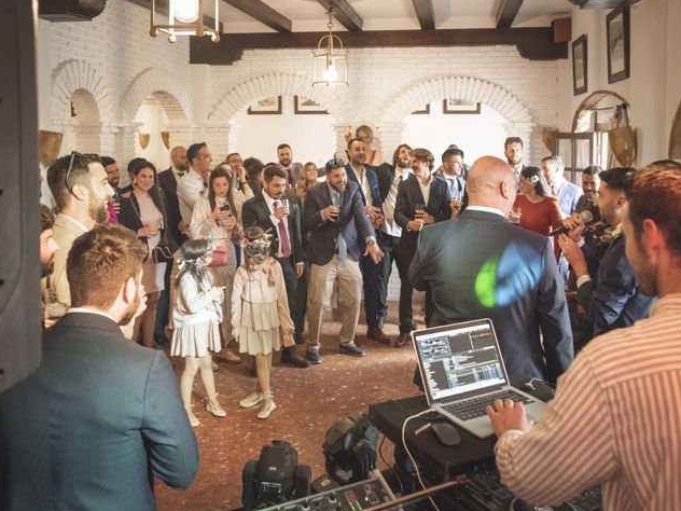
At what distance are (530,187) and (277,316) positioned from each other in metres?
2.29

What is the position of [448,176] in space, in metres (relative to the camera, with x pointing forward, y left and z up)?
(6.81, -1.05, 0.77)

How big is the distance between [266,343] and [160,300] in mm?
2056

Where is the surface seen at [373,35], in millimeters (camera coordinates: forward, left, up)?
(9724, -456, 3061)

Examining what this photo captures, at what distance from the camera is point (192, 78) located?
10.1 m

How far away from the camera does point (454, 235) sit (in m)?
2.86

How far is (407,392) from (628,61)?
12.4ft

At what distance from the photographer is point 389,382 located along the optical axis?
5124mm

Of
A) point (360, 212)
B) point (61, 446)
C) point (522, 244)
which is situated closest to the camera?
point (61, 446)

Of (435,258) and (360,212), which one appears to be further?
(360,212)

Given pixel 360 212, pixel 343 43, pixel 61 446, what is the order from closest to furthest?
pixel 61 446 < pixel 360 212 < pixel 343 43

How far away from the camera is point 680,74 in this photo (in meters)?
4.92

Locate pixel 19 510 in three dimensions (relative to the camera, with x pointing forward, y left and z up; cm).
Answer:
(169, 77, -62)

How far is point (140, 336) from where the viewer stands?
5917 mm

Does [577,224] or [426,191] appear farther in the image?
[426,191]

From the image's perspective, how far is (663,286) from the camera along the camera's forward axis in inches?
49.9

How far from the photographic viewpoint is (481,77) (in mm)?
9746

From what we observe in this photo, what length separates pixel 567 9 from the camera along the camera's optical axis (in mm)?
8880

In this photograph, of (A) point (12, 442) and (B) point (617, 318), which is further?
(B) point (617, 318)

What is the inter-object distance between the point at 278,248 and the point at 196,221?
2.38 ft

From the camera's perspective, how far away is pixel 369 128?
8.92m

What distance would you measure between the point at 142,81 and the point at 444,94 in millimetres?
4138

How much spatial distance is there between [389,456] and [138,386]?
242 centimetres
